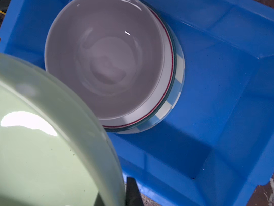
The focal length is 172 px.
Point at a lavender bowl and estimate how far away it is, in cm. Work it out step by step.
Pixel: (104, 54)
Edge pixels: (64, 6), (170, 110)
Apparent size = sqrt((170 - 64)^2 + (110 - 6)^2) = 148 px
Real size: about 21.2 cm
Depth = focal length * real size / apparent size = 172 * 21.2 / 148 = 24.6 cm
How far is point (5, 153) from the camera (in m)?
0.124
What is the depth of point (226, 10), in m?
0.207
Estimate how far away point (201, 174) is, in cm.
28.1
